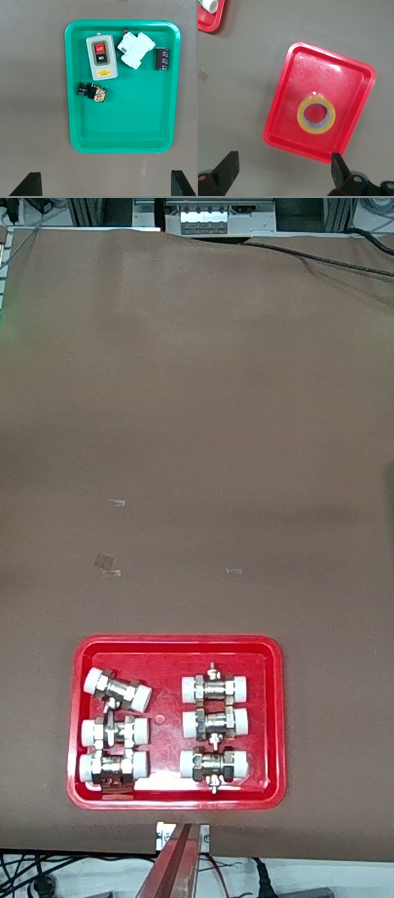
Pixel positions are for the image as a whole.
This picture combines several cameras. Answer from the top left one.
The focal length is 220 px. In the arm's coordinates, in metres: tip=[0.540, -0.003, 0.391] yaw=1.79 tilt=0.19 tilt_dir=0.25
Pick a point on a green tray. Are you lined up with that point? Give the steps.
Green tray: pixel (124, 119)
Spot straight below the gripper: (115, 77)
Offset right in the picture ~ 0.021 m
Offset up in the picture ~ -0.121 m
Picture right, in the arm's axes = (cos(yaw), sin(yaw)) = (cos(1.79), sin(1.79)) = (-0.217, 0.976)
Picture up, in the arm's axes = (-sin(yaw), cos(yaw)) = (-0.976, -0.217)
Move = offset right * picture right + offset up * picture up = 0.021 * (-0.217, 0.976) + (-0.121) * (-0.976, -0.217) = (0.114, 0.047) m
Goal = tip + move = (0.540, -0.003) + (0.114, 0.047) = (0.654, 0.044) m
Distance to move = sqrt(0.114**2 + 0.047**2) = 0.123 m
Lined up (within 0.02 m)? 0.123 >= 0.02, so no
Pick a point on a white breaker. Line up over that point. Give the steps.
White breaker: pixel (135, 49)
Spot straight below the gripper: (115, 77)
Offset right in the picture ~ 0.047 m
Offset up in the picture ~ 0.062 m
Picture right, in the arm's axes = (cos(yaw), sin(yaw)) = (cos(1.79), sin(1.79)) = (-0.217, 0.976)
Picture up, in the arm's axes = (-sin(yaw), cos(yaw)) = (-0.976, -0.217)
Move = offset right * picture right + offset up * picture up = 0.047 * (-0.217, 0.976) + 0.062 * (-0.976, -0.217) = (-0.071, 0.032) m
Goal = tip + move = (0.540, -0.003) + (-0.071, 0.032) = (0.469, 0.029) m
Distance to move = sqrt((-0.071)**2 + 0.032**2) = 0.078 m
Lined up already (within 0.02 m)? 0.078 >= 0.02, so no
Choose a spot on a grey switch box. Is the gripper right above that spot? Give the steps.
Grey switch box: pixel (102, 58)
Spot straight below the gripper: (115, 77)
Offset right in the picture ~ -0.029 m
Offset up in the picture ~ 0.044 m
Picture right, in the arm's axes = (cos(yaw), sin(yaw)) = (cos(1.79), sin(1.79)) = (-0.217, 0.976)
Picture up, in the arm's axes = (-sin(yaw), cos(yaw)) = (-0.976, -0.217)
Move = offset right * picture right + offset up * picture up = -0.029 * (-0.217, 0.976) + 0.044 * (-0.976, -0.217) = (-0.037, -0.038) m
Goal = tip + move = (0.540, -0.003) + (-0.037, -0.038) = (0.503, -0.041) m
Distance to move = sqrt((-0.037)**2 + (-0.038)**2) = 0.053 m
Lined up (within 0.02 m)? 0.053 >= 0.02, so no
